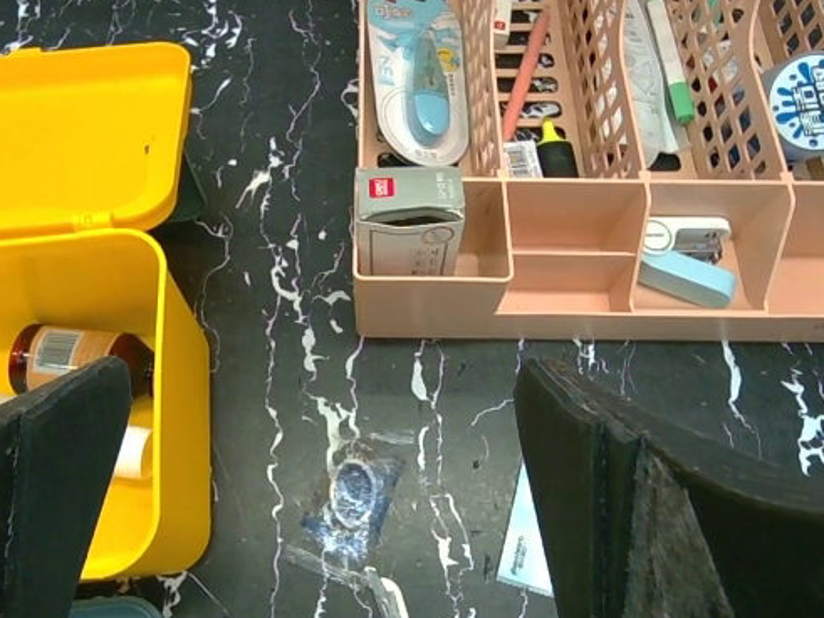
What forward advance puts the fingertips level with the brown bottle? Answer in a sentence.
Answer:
Depth-wise, along the approach, the brown bottle lies in front of the fingers by 13.5 centimeters.
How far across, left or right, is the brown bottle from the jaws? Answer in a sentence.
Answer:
The horizontal offset in the image from the tool tip to the brown bottle is 16.6 centimeters to the left.
